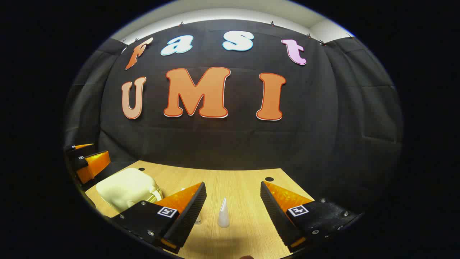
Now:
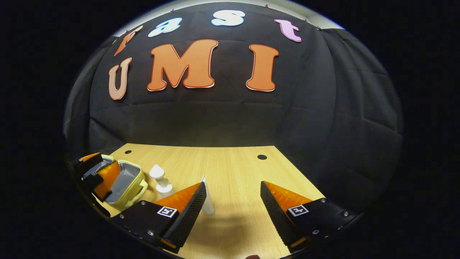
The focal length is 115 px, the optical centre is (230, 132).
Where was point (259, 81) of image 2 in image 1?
[268, 111]
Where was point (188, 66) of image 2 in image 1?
[203, 95]
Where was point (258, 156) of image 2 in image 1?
[265, 178]
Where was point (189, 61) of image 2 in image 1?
[204, 90]
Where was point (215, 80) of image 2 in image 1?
[229, 110]
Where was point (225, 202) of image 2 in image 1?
[238, 219]
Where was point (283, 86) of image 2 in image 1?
[289, 114]
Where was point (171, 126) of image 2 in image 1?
[186, 150]
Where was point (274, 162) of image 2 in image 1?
[280, 183]
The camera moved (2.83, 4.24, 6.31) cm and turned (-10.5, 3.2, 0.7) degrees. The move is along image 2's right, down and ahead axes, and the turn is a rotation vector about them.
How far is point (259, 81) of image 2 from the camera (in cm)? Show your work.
Same point in image 1: (268, 111)
Lens distortion: too large to triangulate
Depth by eye ≈ 51.2 cm
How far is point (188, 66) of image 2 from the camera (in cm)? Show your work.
Same point in image 1: (203, 95)
Lens distortion: too large to triangulate
Depth by eye ≈ 43.9 cm
